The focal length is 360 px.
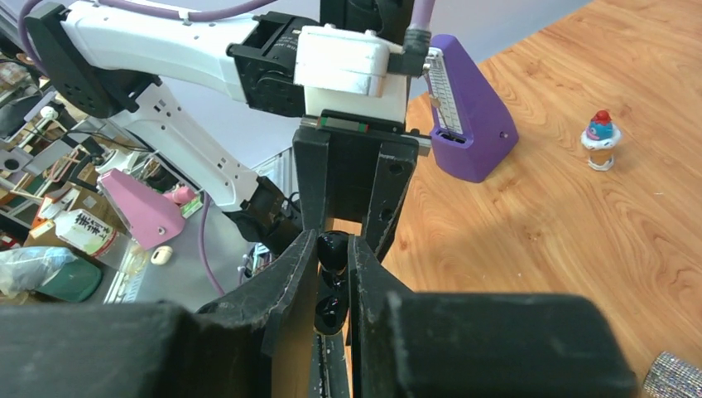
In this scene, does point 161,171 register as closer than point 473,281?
No

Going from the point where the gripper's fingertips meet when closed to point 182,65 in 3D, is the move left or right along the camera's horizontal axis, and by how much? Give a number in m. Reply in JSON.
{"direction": "left", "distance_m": 0.140}

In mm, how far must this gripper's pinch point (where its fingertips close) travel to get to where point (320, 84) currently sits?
69

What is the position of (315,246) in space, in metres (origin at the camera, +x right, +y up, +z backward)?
(-0.011, -0.018, -0.128)

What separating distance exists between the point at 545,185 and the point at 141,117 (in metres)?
0.513

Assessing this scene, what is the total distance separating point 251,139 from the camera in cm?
85.0

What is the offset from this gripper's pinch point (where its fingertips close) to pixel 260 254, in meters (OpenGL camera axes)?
(-0.159, -0.090, -0.523)

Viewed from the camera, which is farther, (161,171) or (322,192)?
(161,171)

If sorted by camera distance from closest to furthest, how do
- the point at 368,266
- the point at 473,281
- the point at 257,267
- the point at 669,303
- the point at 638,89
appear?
the point at 368,266, the point at 669,303, the point at 473,281, the point at 638,89, the point at 257,267

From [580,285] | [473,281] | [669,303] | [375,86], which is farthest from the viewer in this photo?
[473,281]

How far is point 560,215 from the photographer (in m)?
0.432

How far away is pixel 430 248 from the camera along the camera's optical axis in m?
0.496

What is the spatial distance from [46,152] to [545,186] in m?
0.953

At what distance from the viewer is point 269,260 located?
2.128 feet

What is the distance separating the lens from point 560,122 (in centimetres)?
52.2

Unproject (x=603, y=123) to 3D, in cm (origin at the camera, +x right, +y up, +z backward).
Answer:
(29.1, 8.4, -40.1)

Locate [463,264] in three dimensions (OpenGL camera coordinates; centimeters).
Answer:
(14.9, -8.7, -45.5)

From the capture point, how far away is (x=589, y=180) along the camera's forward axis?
44.3cm

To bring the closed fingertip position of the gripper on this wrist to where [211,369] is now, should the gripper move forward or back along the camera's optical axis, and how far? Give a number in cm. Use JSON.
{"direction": "back", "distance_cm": 10.6}

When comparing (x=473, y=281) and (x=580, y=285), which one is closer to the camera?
(x=580, y=285)

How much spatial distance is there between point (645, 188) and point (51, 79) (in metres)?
0.662

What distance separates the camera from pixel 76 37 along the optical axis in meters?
0.325

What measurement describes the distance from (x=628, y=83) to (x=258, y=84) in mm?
528

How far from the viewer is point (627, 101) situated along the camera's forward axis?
1.600 feet

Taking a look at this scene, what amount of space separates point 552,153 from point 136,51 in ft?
1.689

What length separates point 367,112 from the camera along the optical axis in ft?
0.679

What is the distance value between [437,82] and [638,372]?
37.1 centimetres
